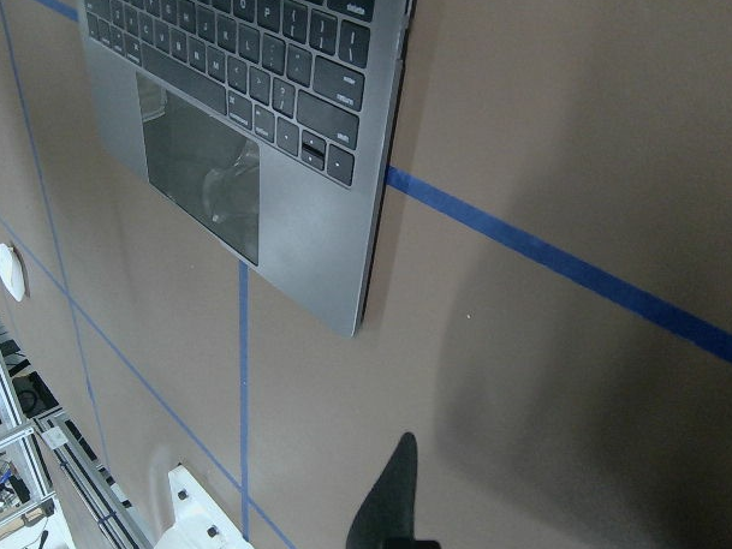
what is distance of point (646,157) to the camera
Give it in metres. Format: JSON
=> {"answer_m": 0.177}
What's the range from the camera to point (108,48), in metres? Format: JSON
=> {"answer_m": 0.394}
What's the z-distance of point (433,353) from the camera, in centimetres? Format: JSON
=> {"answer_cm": 28.1}
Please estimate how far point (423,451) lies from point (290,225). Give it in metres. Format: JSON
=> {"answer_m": 0.150}
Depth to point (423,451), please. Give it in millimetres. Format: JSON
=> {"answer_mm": 316}
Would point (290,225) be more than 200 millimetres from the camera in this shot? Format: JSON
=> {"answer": true}
